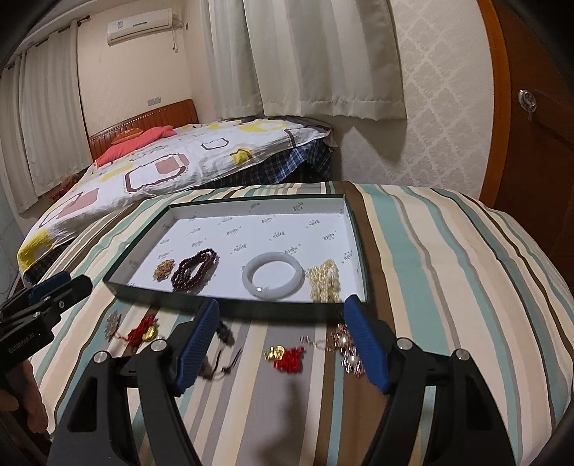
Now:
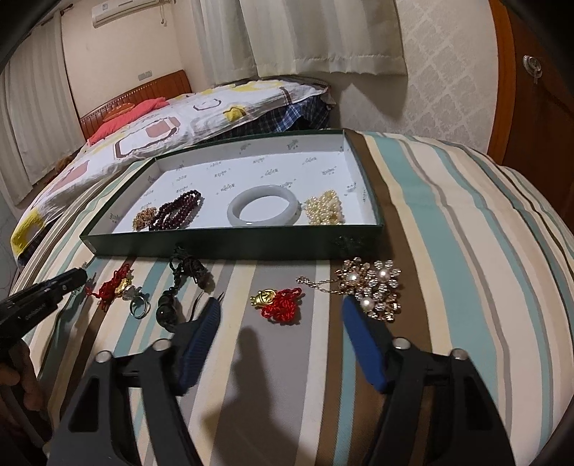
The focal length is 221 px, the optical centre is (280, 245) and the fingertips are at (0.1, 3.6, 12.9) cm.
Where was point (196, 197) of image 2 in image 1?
[212, 256]
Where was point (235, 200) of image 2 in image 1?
[249, 265]
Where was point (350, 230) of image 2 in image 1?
[343, 305]
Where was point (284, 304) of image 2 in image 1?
[291, 360]
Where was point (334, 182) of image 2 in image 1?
[334, 249]
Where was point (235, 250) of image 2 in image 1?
[250, 311]
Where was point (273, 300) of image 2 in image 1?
[282, 356]
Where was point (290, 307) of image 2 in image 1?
[295, 362]
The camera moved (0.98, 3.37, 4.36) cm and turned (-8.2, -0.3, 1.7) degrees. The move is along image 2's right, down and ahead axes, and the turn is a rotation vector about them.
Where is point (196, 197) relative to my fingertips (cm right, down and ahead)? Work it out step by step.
In image 1: (212, 256)
Lens distortion: too large to triangulate
Estimated depth ~ 24.1 cm
Right of the camera ~ -9.8 cm
Down from the camera ~ -5.7 cm
Offset = (right, down, depth) - fingertips = (-9.8, -5.7, 24.1) - (0.1, 3.6, 12.9) = (-9.9, -9.3, 11.2) cm
Between the fingers? no
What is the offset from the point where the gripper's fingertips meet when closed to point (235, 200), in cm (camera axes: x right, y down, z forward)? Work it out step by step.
In image 1: (249, 265)
Lens distortion: small
Without the rotation = (249, 265) rotated by (8.2, 0.3, -1.7) degrees = (250, 234)
Disparity in y = 234 - 200 = 34 px
Pixels from centre = 234 - 245 = -11 px
Depth = (focal length * move down - pixels from centre * move ahead) / disparity = (221 * 3.37 - (-11) * 4.36) / 34 = (744.77 - (-47.96)) / 34 = 792.73 / 34 = 23.3 cm
Right of the camera ~ -4.8 cm
Down from the camera ~ -4.9 cm
Offset = (right, down, depth) - fingertips = (-4.8, -4.9, 23.3) - (0.1, 3.6, 12.9) = (-4.9, -8.5, 10.4) cm
Between the fingers? no
